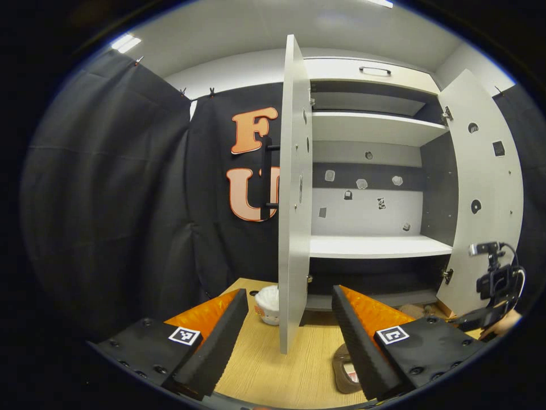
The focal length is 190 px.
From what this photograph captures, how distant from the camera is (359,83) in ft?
1.498

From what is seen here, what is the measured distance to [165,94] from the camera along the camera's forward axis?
0.936 metres

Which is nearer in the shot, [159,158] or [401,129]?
[401,129]

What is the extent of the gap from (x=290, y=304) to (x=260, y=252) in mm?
733

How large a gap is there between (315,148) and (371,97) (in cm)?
35.0

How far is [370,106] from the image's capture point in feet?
1.953

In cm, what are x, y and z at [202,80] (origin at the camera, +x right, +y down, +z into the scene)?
(-76.1, -143.4, 132.7)

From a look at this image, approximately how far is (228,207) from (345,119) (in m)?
0.808

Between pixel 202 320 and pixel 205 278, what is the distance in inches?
46.31

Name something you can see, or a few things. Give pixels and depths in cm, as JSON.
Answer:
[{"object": "white bowl", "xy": [267, 305], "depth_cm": 49.4}]

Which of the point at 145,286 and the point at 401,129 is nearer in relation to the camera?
the point at 401,129

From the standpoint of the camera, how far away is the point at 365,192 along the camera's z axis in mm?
651

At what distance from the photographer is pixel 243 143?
1.039 metres

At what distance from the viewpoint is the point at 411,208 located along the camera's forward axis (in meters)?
0.596

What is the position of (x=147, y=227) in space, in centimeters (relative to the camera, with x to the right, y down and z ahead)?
(-71.8, 13.9, 85.0)

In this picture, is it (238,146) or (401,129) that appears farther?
(238,146)

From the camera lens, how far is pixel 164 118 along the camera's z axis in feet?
3.163

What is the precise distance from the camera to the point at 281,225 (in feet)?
0.781
